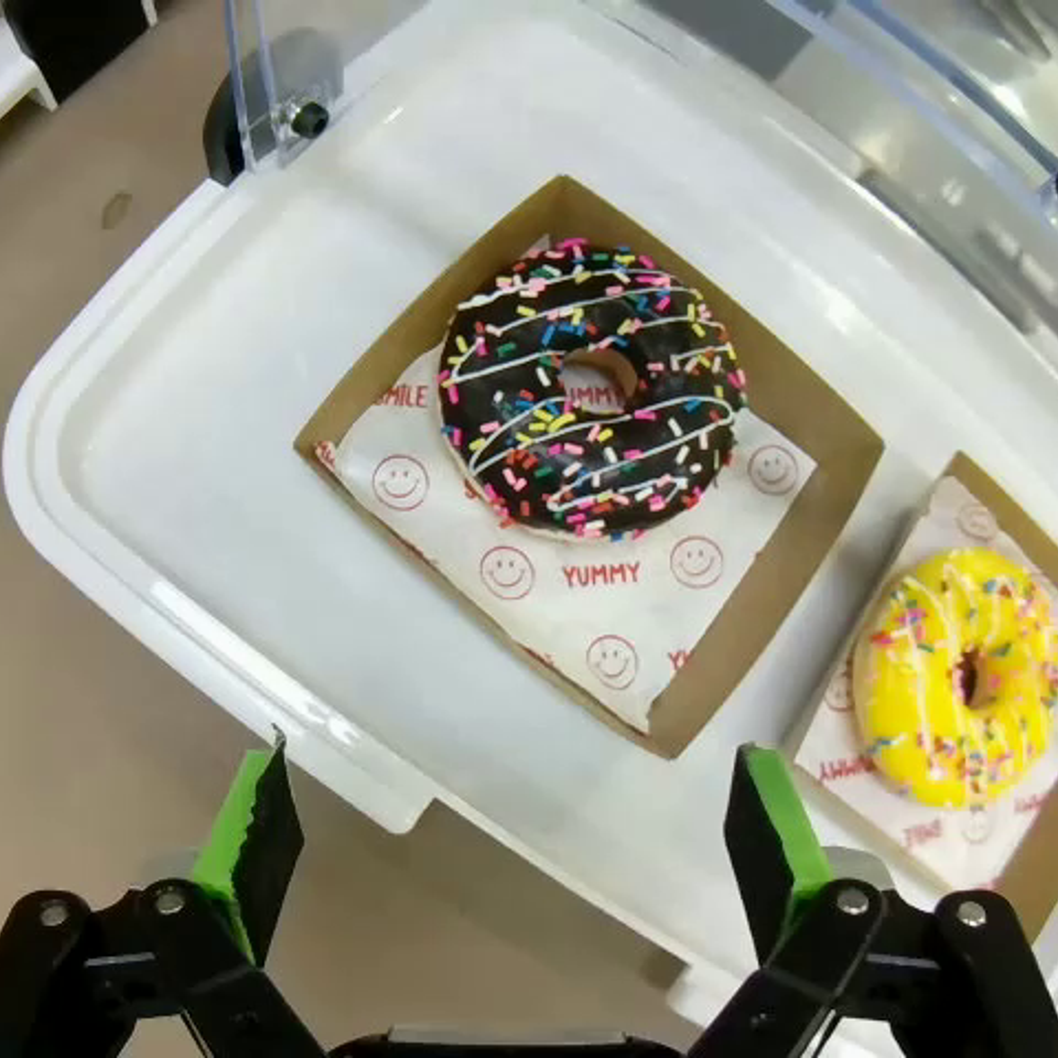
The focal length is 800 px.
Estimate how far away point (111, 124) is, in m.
0.264
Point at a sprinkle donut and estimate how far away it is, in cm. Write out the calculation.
Pixel: (565, 468)
Endpoints: (522, 261), (658, 523)
Size in the image = √((658 − 522)² + (523 − 261)²) = 295 px
True size ≈ 8.8 cm
Depth = focal length × true size ÷ size in the image = 800 × 8.8 ÷ 295 = 23.9 cm
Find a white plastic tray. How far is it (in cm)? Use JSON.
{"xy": [157, 479], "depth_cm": 23.5}
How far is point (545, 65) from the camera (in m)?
0.284
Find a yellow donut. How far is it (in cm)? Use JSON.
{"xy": [957, 671], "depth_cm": 22.9}
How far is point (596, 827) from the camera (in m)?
0.237
